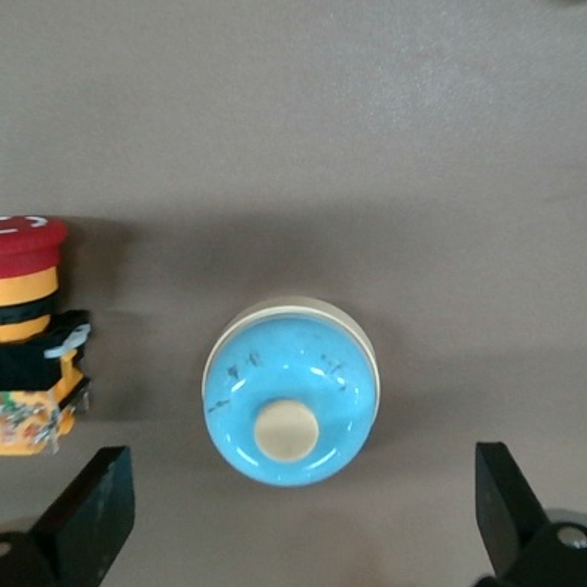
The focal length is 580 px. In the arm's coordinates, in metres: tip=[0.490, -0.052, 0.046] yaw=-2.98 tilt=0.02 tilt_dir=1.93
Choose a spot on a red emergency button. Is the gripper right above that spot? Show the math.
Red emergency button: pixel (3, 331)
Spot straight below the gripper: (306, 428)
Error right in the image ≈ -0.098 m
Error up in the image ≈ 0.029 m
Image right, in the arm's axes = (cos(yaw), sin(yaw)) = (cos(-2.98), sin(-2.98)) = (-0.987, -0.161)
Image up, in the arm's axes = (-sin(yaw), cos(yaw)) = (0.161, -0.987)
Move = error right × image right + error up × image up = -0.098 × (-0.987, -0.161) + 0.029 × (0.161, -0.987) = (0.101, -0.013) m
Goal = tip + move = (0.490, -0.052) + (0.101, -0.013) = (0.591, -0.065) m
Length of the move = √(0.101² + (-0.013)²) = 0.102 m
Lined up (within 0.02 m)? 0.102 ≥ 0.02, so no
